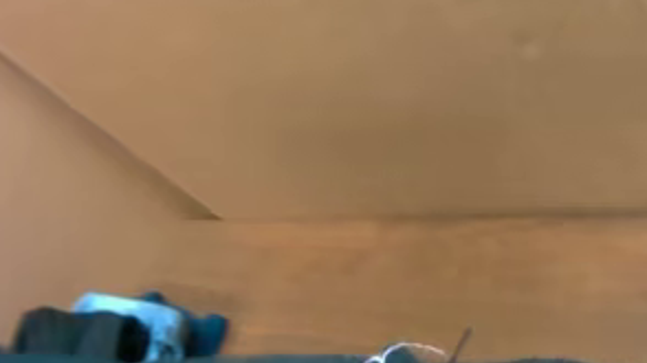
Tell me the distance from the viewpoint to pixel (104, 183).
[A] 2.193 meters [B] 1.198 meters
B
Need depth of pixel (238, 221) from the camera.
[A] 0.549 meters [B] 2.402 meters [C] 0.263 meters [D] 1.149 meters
D
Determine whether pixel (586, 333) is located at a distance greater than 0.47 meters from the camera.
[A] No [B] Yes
B
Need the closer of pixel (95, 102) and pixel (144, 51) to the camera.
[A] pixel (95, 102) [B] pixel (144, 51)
B
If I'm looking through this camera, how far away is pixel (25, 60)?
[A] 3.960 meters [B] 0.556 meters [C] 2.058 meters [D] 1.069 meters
D
